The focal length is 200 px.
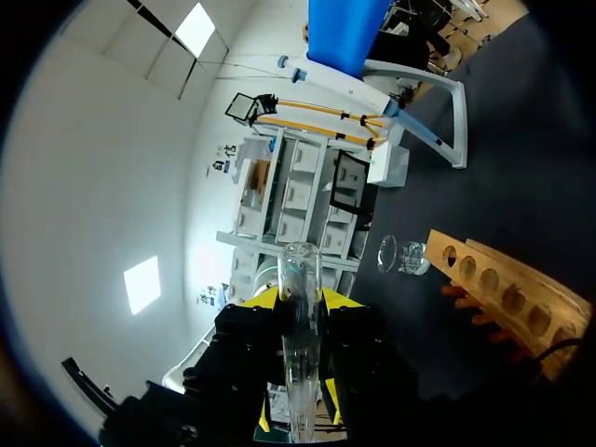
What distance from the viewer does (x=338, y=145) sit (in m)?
2.027

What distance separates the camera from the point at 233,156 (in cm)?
226.1

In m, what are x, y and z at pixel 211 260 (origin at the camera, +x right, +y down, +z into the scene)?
(-1.248, 0.585, 2.484)

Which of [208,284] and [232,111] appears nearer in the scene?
[232,111]

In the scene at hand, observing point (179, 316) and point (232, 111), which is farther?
point (179, 316)

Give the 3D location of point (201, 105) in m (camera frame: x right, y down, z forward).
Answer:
(-1.349, -1.512, 2.079)

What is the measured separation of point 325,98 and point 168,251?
283.8 cm

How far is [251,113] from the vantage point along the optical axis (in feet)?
4.994

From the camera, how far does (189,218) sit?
2.414m

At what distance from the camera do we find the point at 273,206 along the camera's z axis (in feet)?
7.352

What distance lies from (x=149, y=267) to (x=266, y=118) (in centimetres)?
210.3

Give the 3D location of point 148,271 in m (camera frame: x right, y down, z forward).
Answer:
(-1.808, 0.630, 1.733)

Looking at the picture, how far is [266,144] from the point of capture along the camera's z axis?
87.28 inches

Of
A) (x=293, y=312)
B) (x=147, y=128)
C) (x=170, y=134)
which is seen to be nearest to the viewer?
(x=293, y=312)

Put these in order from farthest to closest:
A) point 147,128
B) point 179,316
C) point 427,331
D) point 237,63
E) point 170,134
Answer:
point 179,316 > point 237,63 > point 170,134 > point 147,128 > point 427,331

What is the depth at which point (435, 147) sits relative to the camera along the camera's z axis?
0.229 m

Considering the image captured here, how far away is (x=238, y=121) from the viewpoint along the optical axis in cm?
149.0

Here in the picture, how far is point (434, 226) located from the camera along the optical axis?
0.293m

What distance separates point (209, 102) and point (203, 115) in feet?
0.672

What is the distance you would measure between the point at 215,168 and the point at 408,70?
2.480m

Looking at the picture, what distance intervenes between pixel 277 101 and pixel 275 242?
1.448 m

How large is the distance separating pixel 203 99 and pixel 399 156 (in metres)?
2.693

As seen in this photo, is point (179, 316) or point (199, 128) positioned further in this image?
point (179, 316)
